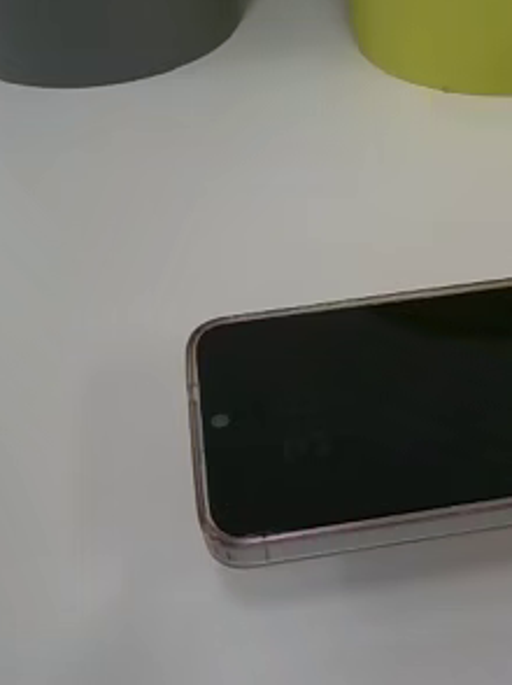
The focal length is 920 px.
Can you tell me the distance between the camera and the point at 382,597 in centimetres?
23.9

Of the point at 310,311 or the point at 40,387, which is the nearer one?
the point at 310,311

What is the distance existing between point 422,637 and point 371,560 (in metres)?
0.026

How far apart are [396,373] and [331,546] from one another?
0.179 feet

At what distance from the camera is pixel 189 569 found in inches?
9.88

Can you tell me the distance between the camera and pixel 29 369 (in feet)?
1.040

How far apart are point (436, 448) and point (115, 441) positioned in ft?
0.356

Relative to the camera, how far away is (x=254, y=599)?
242 mm

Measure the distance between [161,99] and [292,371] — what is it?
251 millimetres

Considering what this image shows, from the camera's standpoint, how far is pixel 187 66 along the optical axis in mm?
482

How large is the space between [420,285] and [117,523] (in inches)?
5.50

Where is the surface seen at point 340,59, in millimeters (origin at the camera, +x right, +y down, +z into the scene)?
(45, -149, 476)

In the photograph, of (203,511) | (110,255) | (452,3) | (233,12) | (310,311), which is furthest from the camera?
(233,12)

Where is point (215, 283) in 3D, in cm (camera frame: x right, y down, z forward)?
(-1.5, -2.2, 34.3)

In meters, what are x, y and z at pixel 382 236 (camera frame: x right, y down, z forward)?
(0.050, -0.042, 0.356)

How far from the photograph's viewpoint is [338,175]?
0.390 metres

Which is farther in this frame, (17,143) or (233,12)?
(233,12)

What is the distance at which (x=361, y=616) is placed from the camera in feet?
0.773

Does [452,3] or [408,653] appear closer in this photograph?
[408,653]

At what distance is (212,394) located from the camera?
0.245m

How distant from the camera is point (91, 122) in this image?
1.463 feet

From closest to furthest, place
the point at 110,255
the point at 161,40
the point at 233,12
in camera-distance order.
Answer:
the point at 110,255 → the point at 161,40 → the point at 233,12

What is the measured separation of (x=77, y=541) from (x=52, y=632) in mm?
28
